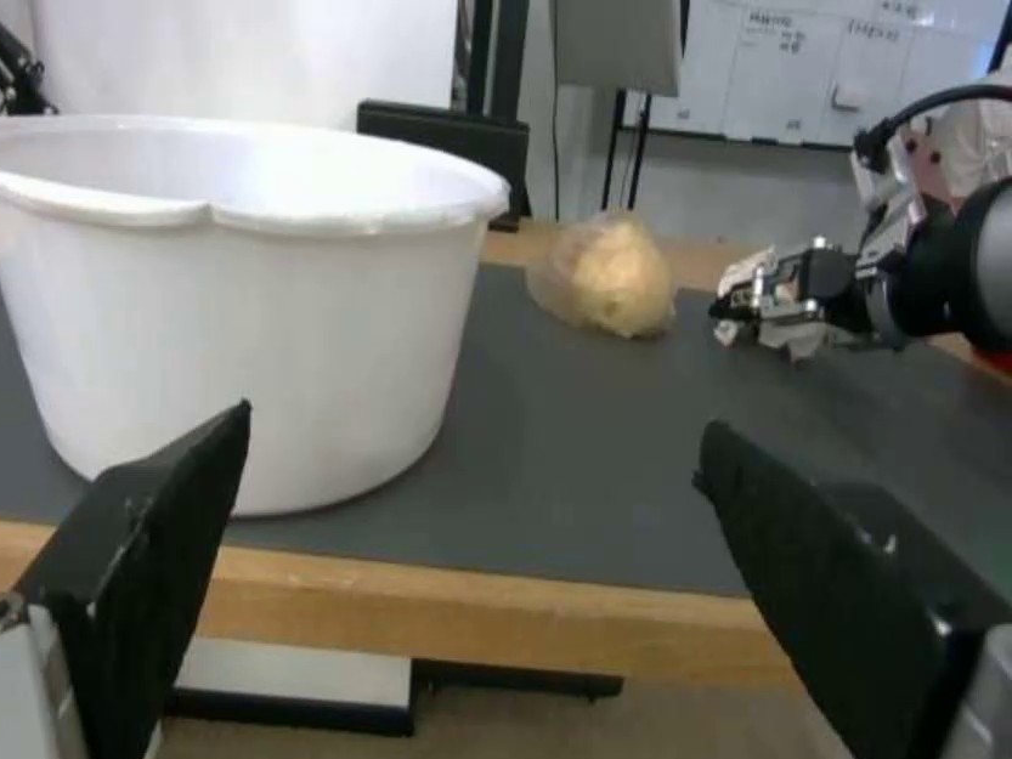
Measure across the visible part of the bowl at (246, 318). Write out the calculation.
Physical size ≈ 17.5 cm
Opposite edges: (3, 297), (462, 338)
Size in the image = sqrt((462 - 3)^2 + (338 - 297)^2) = 461 px
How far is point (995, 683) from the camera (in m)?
0.07
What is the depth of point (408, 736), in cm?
115.2
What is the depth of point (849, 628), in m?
0.08
